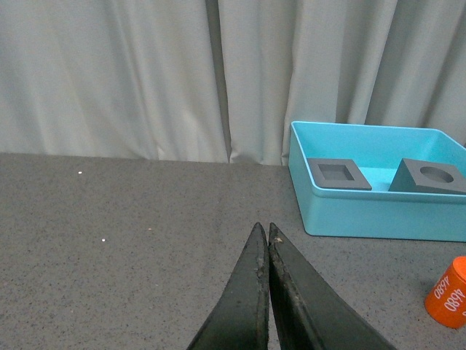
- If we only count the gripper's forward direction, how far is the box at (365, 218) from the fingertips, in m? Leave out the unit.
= 0.278
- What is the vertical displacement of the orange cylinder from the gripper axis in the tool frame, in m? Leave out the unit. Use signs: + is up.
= -0.232
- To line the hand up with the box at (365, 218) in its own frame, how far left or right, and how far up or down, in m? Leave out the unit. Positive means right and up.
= (0.195, -0.209)
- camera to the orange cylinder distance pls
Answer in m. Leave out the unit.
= 0.345
